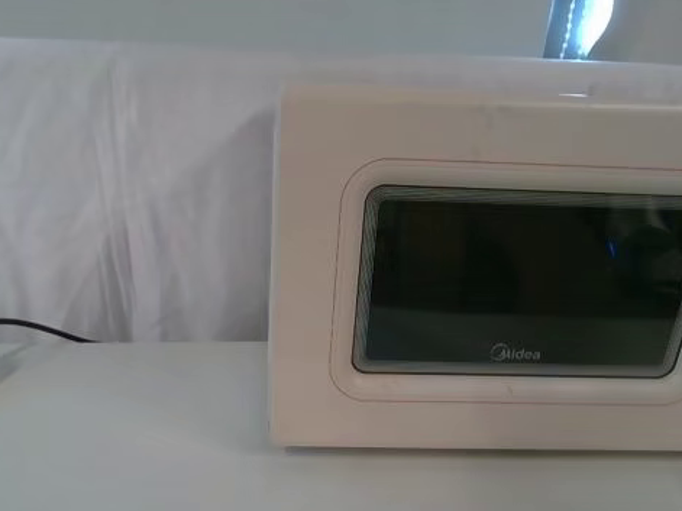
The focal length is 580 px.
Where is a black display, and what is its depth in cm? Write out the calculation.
Location: (481, 281)
Edge pixels: (534, 373), (541, 192)
Span in the image = sqrt((541 - 534)^2 + (373 - 192)^2) = 181 px
True span ≈ 12.4 cm
Distance = focal length * true span / span in the image = 580 * 12.4 / 181 = 39.7 cm
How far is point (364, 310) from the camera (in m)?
0.373
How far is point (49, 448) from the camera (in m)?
0.427
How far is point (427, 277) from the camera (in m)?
0.368
